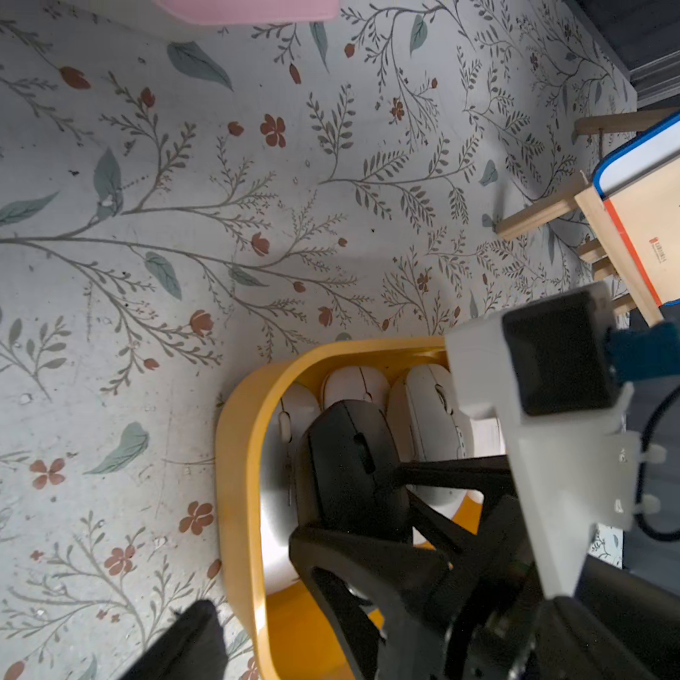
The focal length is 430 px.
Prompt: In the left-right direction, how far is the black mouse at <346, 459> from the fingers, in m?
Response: Probably 0.013 m left.

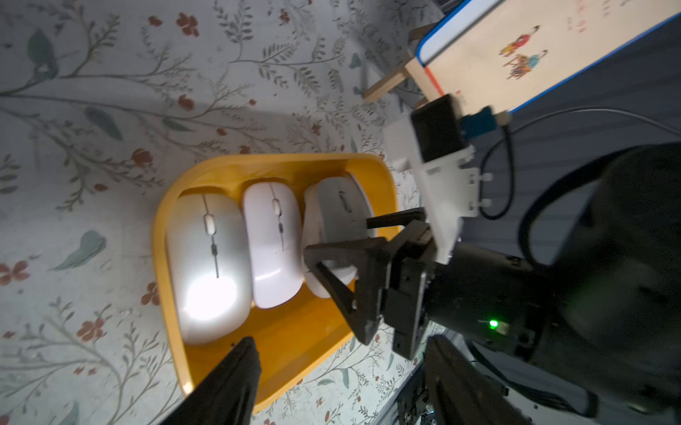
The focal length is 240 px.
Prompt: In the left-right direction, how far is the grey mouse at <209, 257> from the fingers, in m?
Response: Probably 0.094 m left.

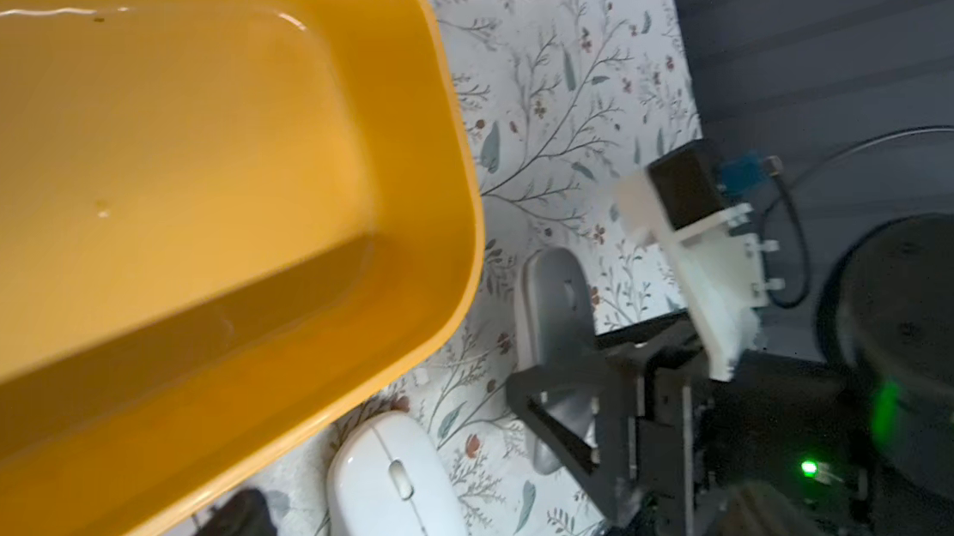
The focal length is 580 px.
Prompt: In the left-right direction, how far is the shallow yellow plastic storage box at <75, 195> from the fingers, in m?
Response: Probably 0.140 m left.

